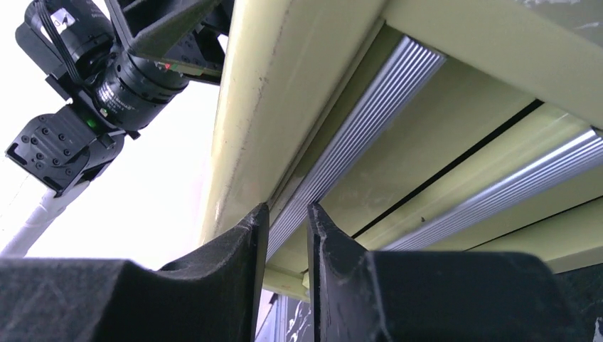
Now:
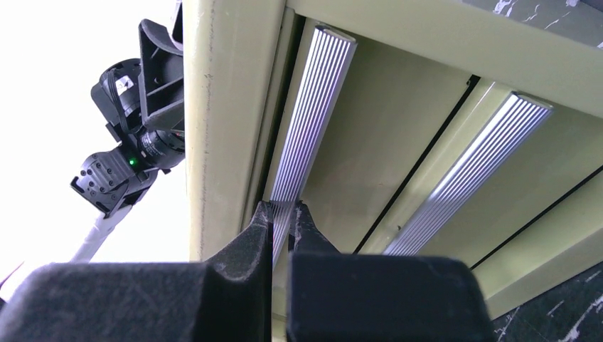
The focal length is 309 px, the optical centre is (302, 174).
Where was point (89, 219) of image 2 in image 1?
[26, 202]
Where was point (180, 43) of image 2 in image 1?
out of view
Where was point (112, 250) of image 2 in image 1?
[58, 226]
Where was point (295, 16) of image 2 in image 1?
moved
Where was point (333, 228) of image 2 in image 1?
hidden
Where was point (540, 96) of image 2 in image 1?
out of view
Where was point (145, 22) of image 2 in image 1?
out of view
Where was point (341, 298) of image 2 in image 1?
on the gripper
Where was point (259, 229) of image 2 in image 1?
on the gripper
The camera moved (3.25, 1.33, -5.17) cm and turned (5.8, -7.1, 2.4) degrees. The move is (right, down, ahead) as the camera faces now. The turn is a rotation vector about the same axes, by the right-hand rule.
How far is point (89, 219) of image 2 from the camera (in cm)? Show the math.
Match in image 1: (26, 202)
Lens distortion: small
Without the rotation = (26, 202) rotated by (-5.8, 7.1, -2.4) degrees = (87, 240)
Disparity in y = 240 - 219 = 21 px
Pixels from centre = 240 - 174 = 66 px
Depth = (focal length · move down - pixels from centre · move ahead) / disparity = (309 · 1.33 - 66 · (-5.17)) / 21 = (410.97 - (-341.22)) / 21 = 752.19 / 21 = 35.8 cm
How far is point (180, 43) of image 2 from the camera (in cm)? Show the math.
Match in image 1: out of view, so can't triangulate
Depth ≈ 31.6 cm
